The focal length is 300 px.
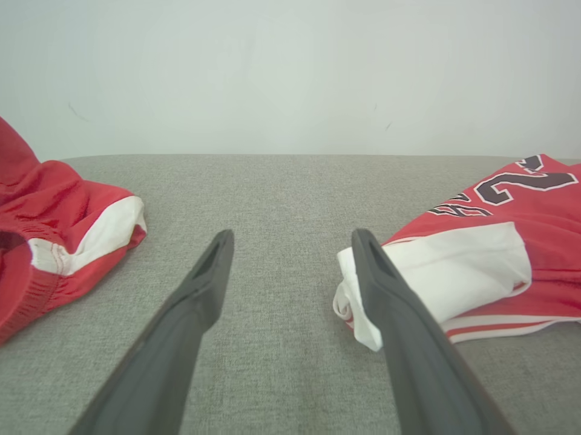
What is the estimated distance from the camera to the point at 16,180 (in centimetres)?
23.8

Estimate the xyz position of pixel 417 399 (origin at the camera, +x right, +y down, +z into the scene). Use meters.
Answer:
(0.027, 0.039, 0.060)

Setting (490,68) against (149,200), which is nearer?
(149,200)

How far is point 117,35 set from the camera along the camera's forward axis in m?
0.490

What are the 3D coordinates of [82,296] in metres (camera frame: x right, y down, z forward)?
(-0.149, 0.057, 0.203)

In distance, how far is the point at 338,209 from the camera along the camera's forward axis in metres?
0.296

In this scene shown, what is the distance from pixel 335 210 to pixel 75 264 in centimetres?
22.0

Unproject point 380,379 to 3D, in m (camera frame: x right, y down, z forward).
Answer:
(0.053, 0.094, 0.165)

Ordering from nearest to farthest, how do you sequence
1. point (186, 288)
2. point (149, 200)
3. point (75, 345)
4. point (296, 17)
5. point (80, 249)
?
point (186, 288) < point (75, 345) < point (80, 249) < point (149, 200) < point (296, 17)

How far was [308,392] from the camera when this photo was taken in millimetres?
158

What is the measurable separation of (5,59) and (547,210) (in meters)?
0.808

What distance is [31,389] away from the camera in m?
0.153

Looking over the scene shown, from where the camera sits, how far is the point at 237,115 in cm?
57.6

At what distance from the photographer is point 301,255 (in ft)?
0.787

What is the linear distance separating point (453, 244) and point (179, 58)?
53.6 centimetres

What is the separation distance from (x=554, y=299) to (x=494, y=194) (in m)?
0.132

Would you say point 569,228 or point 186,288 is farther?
point 569,228

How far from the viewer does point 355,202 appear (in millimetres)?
310

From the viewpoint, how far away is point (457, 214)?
27.4 centimetres

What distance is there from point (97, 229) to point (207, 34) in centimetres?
42.4

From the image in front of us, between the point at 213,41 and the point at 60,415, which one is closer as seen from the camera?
the point at 60,415

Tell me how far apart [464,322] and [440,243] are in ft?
0.197

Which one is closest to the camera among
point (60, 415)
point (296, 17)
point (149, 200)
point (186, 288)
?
point (186, 288)
